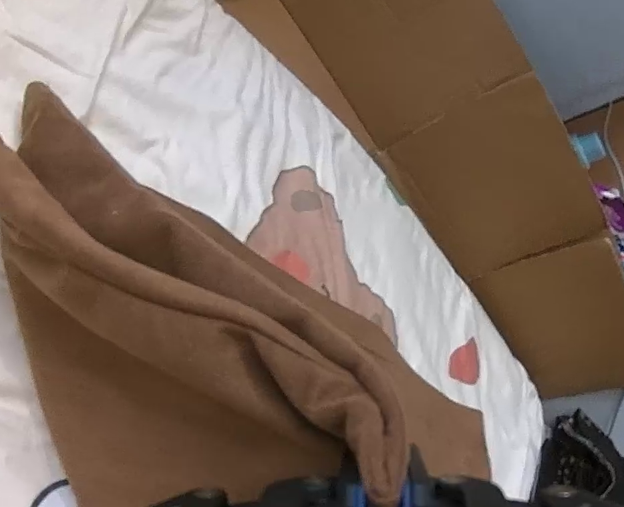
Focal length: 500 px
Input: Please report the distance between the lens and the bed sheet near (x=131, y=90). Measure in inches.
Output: I'd estimate 13.4 in.
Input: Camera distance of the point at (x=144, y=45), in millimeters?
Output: I'd estimate 361 mm.
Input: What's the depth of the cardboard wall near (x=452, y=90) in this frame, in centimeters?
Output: 54.6 cm from the camera.
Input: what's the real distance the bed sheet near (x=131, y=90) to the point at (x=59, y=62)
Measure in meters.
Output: ~0.064 m
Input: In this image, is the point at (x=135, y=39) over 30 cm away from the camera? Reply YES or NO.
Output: YES.
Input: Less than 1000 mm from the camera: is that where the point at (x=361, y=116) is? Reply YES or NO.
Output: YES.
